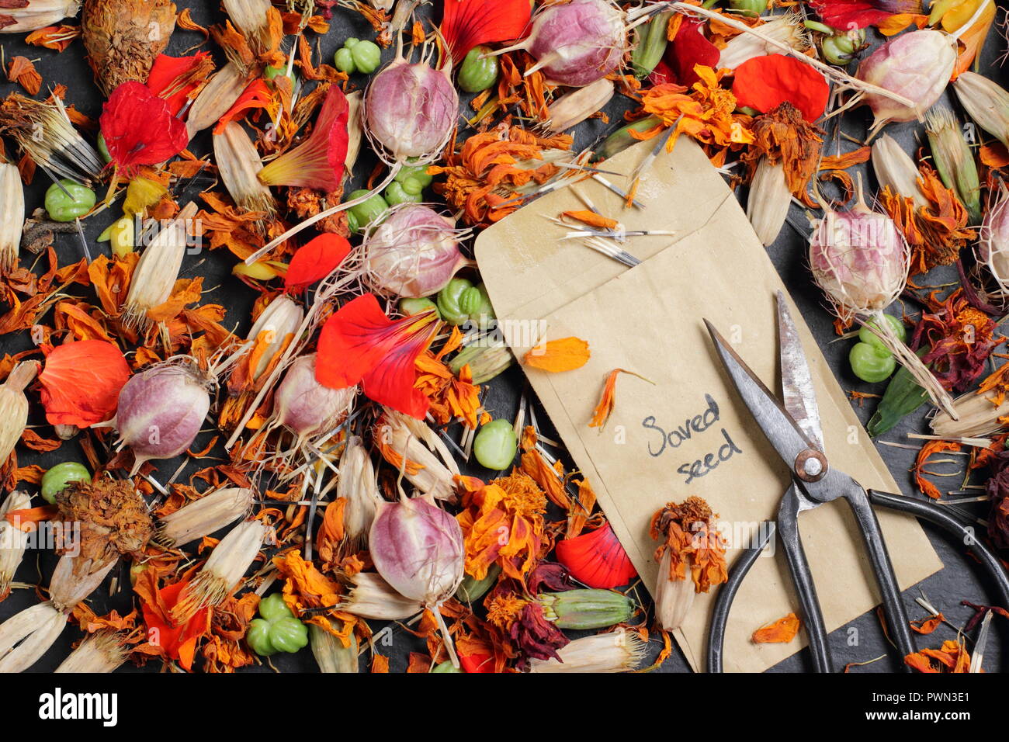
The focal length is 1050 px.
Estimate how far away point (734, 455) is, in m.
0.305
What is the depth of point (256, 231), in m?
0.300
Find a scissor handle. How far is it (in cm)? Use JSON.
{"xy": [729, 596], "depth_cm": 29.5}
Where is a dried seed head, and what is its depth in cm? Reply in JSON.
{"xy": [157, 271], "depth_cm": 29.8}
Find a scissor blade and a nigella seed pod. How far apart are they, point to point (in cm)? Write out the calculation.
Scissor blade: pixel (796, 378), depth ≈ 29.9 cm
Nigella seed pod: pixel (162, 409), depth ≈ 28.8 cm
Gap across the image ≈ 17.7 cm
Depth gap = 29.9 - 28.8 = 1.1 cm
Distance = √(gap across the image² + depth gap²) = √(17.7² + 1.1²) = 17.7 cm
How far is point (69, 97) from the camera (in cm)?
30.7
